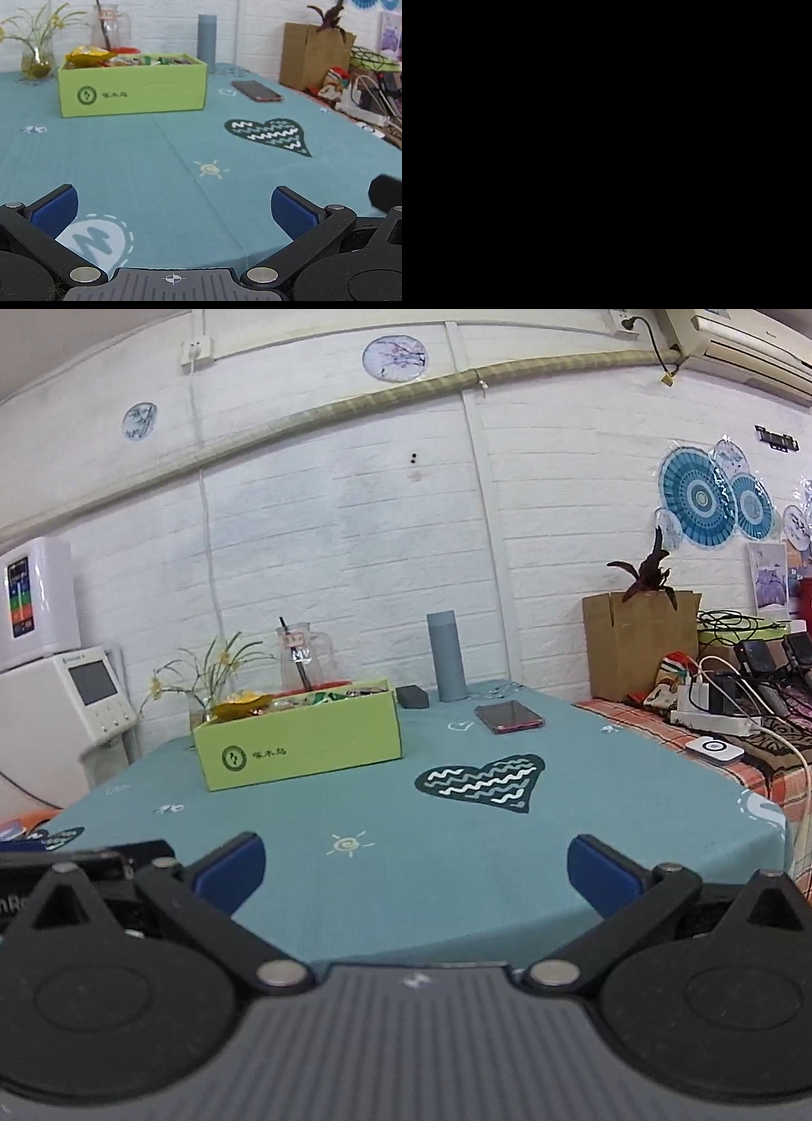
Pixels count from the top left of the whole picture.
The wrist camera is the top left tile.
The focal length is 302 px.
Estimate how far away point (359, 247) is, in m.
0.079
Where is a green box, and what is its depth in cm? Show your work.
Position in the image: (132, 89)
Endpoints: (58, 86), (207, 84)
Size in the image = √((207 - 58)² + (86 - 84)²) = 149 px
True size ≈ 28.0 cm
Distance from the camera = focal length · true size / size in the image = 302 · 28.0 / 149 = 56.8 cm
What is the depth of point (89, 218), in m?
0.285
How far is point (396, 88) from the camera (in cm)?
87.8
